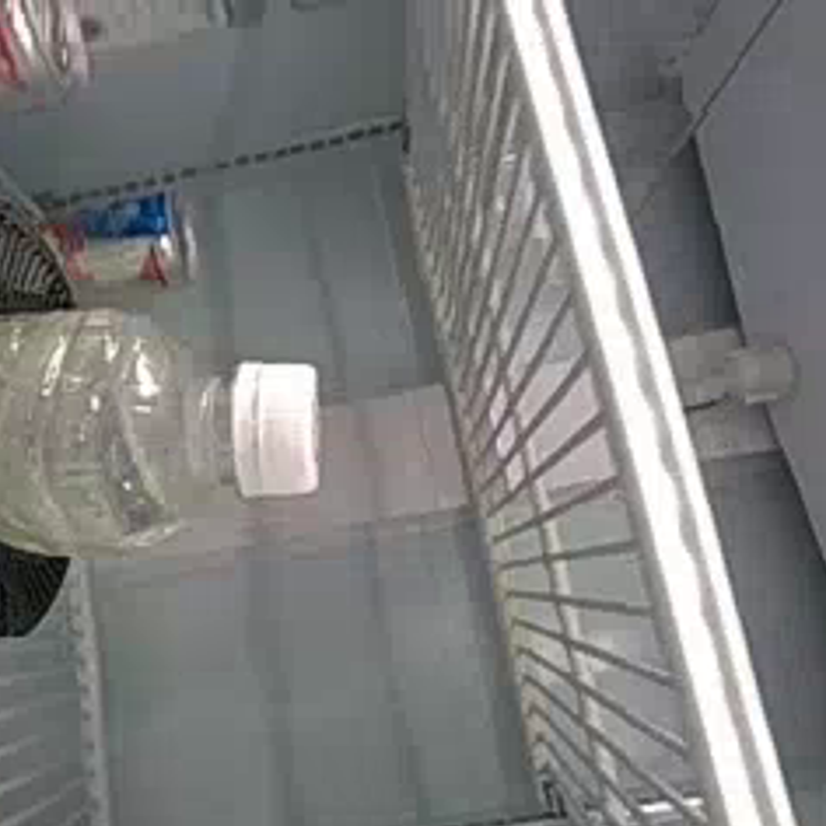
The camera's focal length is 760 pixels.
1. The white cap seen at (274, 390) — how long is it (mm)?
28
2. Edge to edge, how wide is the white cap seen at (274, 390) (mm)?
18
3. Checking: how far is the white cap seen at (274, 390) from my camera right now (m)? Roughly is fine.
0.17
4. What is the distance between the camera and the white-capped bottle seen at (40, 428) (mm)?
140
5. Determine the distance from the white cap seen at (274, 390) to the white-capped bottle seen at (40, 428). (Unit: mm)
50
